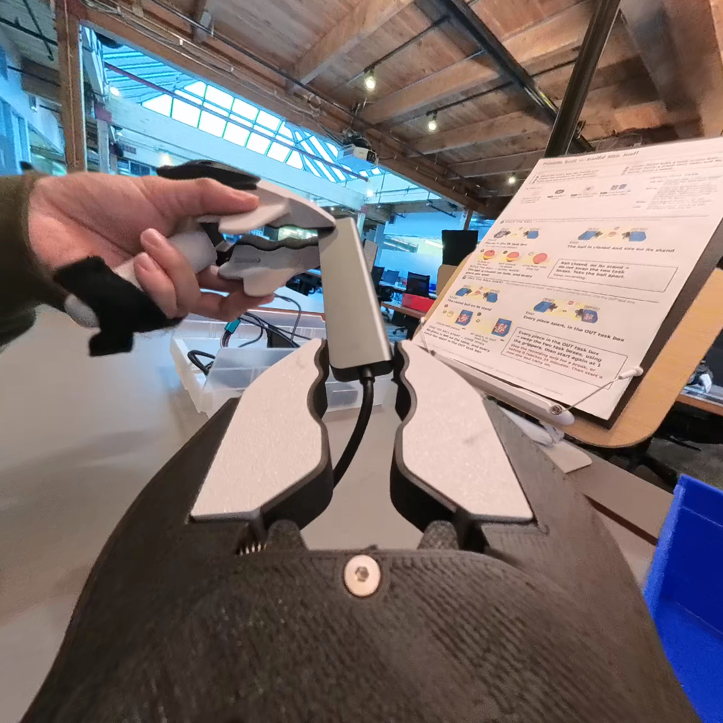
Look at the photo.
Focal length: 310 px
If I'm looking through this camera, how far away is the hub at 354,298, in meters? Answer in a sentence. It's 0.160 m away.
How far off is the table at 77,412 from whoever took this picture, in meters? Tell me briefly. Close to 0.327 m.
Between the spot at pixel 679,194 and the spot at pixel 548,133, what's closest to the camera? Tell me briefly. Going with the spot at pixel 679,194.
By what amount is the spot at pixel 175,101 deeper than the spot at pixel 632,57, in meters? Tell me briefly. By about 1.824 m.
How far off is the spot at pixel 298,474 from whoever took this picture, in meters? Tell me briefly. Approximately 0.071 m.
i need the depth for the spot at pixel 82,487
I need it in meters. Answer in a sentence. I'd say 0.240 m.
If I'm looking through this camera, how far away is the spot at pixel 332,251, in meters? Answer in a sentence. I'd estimate 0.195 m.
